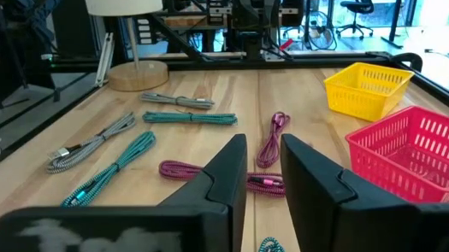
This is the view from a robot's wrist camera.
Along where the gripper points, the separation between its tips and the red basket at 422,153 is 0.231 m.
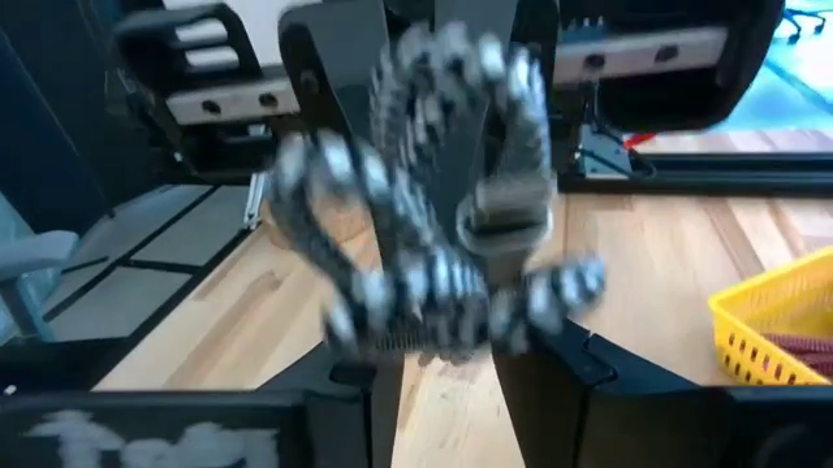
Along where the gripper points, the separation between its tips and the yellow basket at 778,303 is 0.156 m.
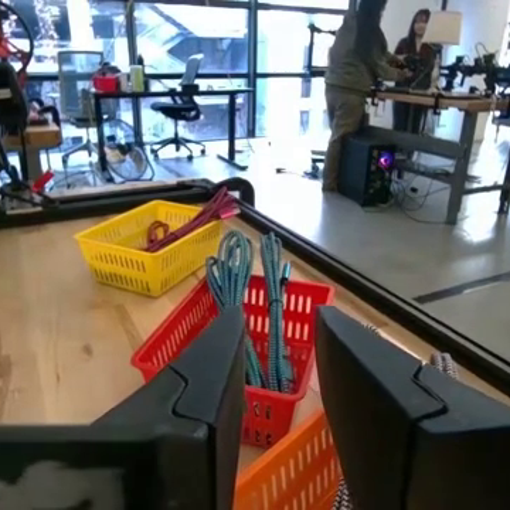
Along where the gripper points, the separation between its tips and the yellow basket at 132,269 is 0.341 m.
